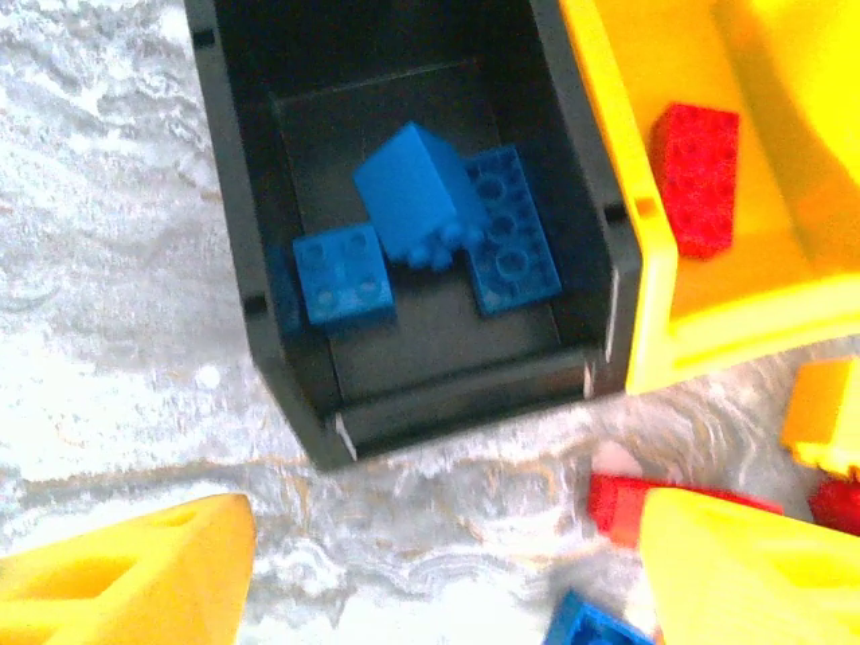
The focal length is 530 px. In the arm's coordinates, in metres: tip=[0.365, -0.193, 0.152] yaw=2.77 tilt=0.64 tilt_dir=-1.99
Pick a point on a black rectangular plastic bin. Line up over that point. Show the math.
Black rectangular plastic bin: pixel (457, 405)
Where the gripper would land: (433, 466)
Gap right in the image ≈ 0.009 m
Gap up in the image ≈ 0.025 m
Image right, in the arm's axes = (cos(yaw), sin(yaw)) = (cos(2.77), sin(2.77)) = (-0.932, 0.363)
Image up, in the arm's axes = (-sin(yaw), cos(yaw)) = (-0.363, -0.932)
Move = gap right × image right + gap up × image up = 0.009 × (-0.932, 0.363) + 0.025 × (-0.363, -0.932) = (-0.017, -0.020) m
Target = tip + move = (0.365, -0.193) + (-0.017, -0.020) = (0.348, -0.213) m
Length of the move = √((-0.017)² + (-0.020)²) = 0.026 m
Lined up before moving (within 0.02 m)? 0.026 ≥ 0.02, so no
